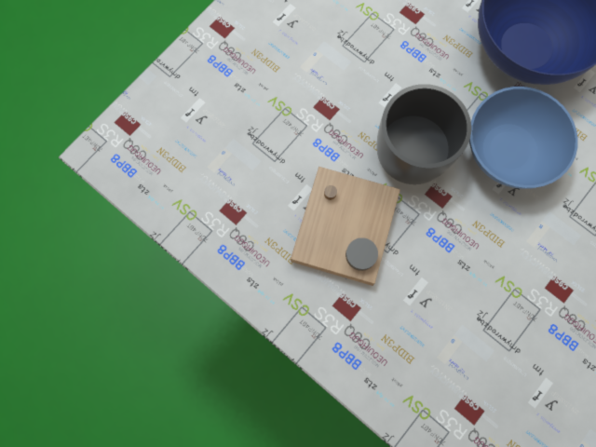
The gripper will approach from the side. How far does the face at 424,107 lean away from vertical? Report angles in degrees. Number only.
4
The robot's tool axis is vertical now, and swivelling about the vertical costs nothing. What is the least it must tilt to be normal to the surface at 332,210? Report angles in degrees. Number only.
0
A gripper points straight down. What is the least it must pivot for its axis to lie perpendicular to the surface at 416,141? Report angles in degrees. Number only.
0
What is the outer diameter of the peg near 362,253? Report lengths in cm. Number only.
4
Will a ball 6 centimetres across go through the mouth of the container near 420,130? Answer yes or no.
yes
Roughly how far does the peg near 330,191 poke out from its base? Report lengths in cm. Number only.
1
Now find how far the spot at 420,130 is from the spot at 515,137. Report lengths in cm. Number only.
12
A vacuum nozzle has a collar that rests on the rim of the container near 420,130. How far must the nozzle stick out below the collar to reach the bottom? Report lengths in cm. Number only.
7
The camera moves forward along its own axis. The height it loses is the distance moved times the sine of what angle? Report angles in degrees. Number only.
77
